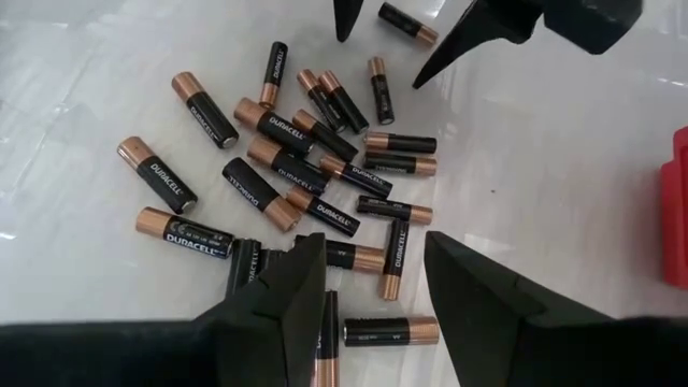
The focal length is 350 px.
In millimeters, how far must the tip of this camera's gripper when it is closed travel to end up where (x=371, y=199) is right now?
89

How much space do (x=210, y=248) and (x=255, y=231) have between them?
0.03 m

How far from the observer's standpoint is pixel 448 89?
23.1cm

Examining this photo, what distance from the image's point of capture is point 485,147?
0.730ft

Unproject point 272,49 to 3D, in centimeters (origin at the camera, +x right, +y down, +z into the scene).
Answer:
(-4.2, -8.6, 21.3)

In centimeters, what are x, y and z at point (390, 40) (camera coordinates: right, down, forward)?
(3.4, -10.2, 23.6)

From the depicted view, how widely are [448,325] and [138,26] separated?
0.799 ft

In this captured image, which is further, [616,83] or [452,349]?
[616,83]

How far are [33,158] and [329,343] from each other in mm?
187

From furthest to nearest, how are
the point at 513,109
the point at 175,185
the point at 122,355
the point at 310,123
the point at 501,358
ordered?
1. the point at 513,109
2. the point at 310,123
3. the point at 175,185
4. the point at 501,358
5. the point at 122,355

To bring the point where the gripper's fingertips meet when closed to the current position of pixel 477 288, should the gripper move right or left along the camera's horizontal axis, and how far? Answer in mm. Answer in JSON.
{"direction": "right", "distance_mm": 18}

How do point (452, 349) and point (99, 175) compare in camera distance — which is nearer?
point (452, 349)

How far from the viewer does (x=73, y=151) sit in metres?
0.19

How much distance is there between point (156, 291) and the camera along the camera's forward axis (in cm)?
17.8

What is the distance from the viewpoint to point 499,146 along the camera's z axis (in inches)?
8.81

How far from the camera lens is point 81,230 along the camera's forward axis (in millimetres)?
181

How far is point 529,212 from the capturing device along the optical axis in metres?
0.21

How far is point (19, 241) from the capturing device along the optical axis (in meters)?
0.18

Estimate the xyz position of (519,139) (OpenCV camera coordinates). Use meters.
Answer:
(0.117, -0.034, 0.227)

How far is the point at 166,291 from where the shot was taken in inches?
7.02

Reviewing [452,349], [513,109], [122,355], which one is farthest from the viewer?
[513,109]

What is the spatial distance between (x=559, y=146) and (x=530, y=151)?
0.02 meters

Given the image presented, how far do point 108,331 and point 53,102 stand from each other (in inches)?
8.85

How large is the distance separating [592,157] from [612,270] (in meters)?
0.07

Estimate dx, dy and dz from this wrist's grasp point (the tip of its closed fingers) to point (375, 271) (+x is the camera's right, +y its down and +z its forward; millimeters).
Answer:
(8, 24, 76)

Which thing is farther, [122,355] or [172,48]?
[172,48]

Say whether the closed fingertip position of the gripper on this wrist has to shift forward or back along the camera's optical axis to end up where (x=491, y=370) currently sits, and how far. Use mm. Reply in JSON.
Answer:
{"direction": "back", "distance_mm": 40}
